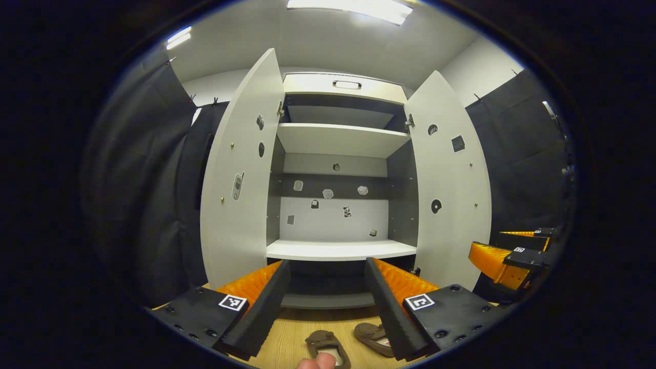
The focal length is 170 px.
Quick one: depth of point (434, 223)? Round it. -> 38cm from the camera.
Quick one: depth of point (463, 194)? Round it. -> 28cm from the camera.
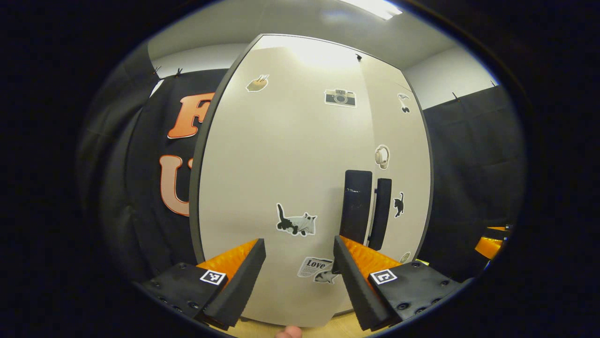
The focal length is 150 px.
Quick one: depth of point (372, 259)? Round it. -> 9cm from the camera.
Quick one: depth of point (204, 76)? Round it. -> 60cm from the camera.
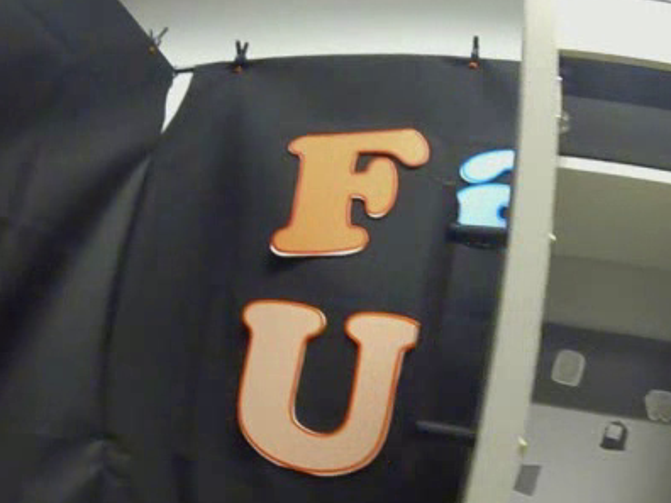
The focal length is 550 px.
Quick one: depth of point (395, 107)? Round it. -> 107cm from the camera.
Quick one: depth of point (465, 305)? Round it. -> 86cm from the camera.
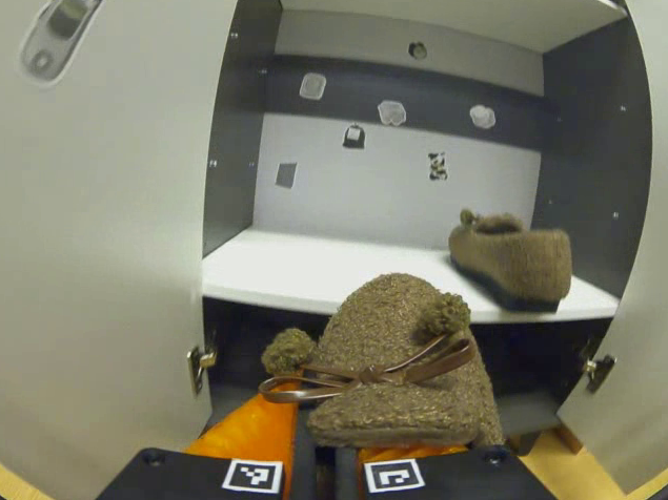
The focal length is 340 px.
Quick one: depth of point (166, 251)? Round it. -> 22cm from the camera.
Quick one: depth of point (74, 186)? Round it. -> 12cm from the camera.
